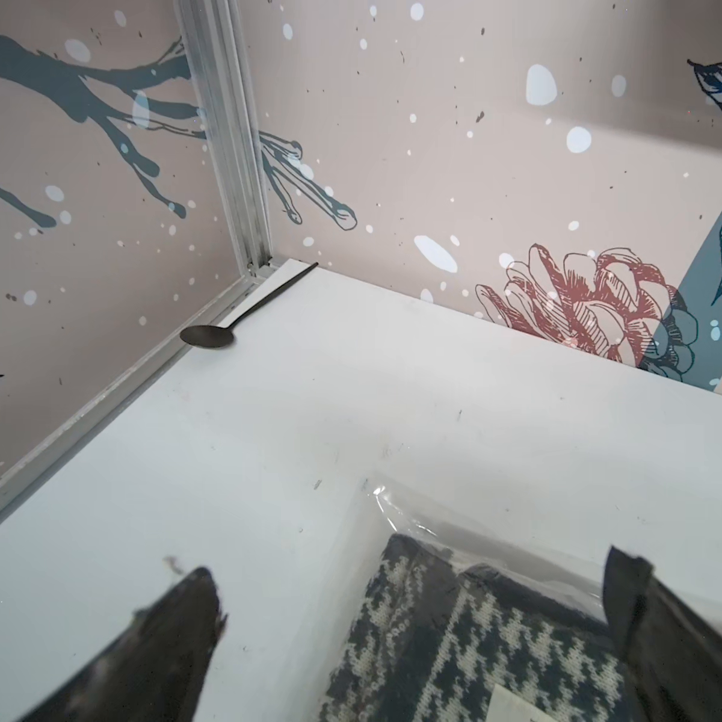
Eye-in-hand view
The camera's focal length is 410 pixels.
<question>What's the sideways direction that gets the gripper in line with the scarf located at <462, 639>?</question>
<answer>right</answer>
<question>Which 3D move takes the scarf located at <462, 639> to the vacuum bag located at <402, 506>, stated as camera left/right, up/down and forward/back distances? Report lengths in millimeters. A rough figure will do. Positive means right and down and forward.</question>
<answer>(-39, -41, 96)</answer>
